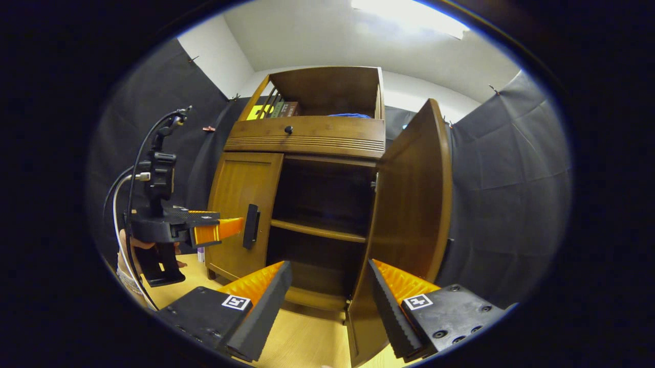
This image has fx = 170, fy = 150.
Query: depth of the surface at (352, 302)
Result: ~35.1 centimeters
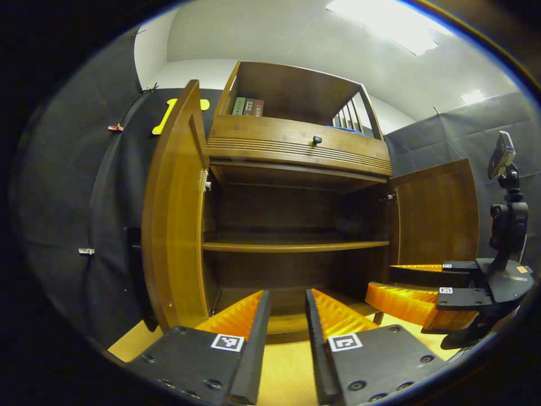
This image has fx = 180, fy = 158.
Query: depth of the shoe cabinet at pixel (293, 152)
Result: ~41.7 centimeters
